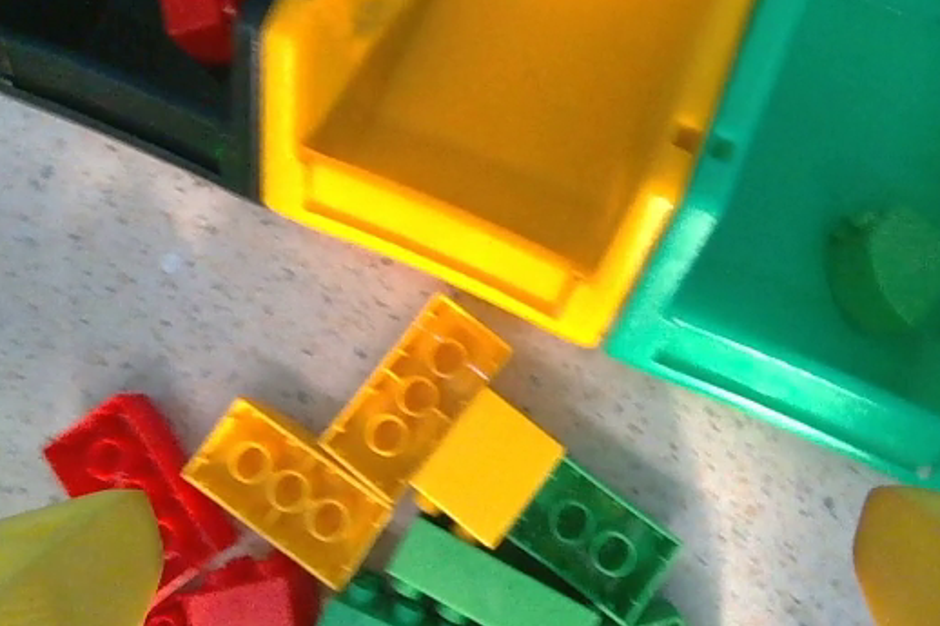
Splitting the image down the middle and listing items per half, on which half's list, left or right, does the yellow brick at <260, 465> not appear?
right

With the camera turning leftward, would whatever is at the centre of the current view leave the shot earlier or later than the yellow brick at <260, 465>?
earlier

